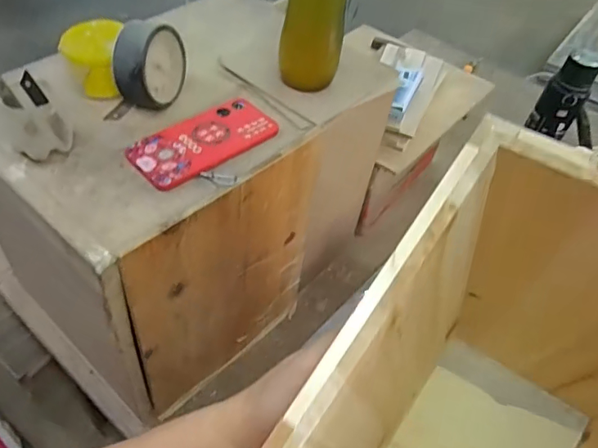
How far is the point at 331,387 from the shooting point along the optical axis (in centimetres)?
28.7

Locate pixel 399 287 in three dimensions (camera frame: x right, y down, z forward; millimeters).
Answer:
(60, 38, 304)

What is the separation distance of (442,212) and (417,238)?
0.077ft

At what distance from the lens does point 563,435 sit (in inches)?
23.96

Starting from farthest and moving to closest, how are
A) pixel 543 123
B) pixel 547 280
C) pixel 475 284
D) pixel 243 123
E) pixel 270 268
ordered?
1. pixel 543 123
2. pixel 270 268
3. pixel 243 123
4. pixel 475 284
5. pixel 547 280

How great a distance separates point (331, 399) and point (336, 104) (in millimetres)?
425

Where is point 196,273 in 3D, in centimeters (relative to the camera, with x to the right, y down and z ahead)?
(-11.3, 5.4, 55.2)

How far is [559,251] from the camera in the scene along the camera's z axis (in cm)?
38.4

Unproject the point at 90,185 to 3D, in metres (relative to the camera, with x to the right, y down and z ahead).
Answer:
(-0.211, -0.038, 0.501)

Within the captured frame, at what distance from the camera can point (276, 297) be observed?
75.2 centimetres

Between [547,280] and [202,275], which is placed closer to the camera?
[547,280]

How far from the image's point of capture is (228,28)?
0.734m

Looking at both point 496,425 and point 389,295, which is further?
point 496,425

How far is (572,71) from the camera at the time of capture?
3.246 ft

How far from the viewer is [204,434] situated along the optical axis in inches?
12.95

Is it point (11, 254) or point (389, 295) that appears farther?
point (11, 254)

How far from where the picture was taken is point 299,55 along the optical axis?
0.613 metres

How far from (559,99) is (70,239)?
37.04 inches

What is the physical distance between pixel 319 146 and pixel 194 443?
1.240 feet

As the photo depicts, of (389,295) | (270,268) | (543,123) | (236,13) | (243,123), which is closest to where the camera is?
(389,295)

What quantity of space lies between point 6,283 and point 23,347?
27.8 centimetres

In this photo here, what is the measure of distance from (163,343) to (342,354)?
350 mm

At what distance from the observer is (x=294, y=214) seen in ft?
2.165
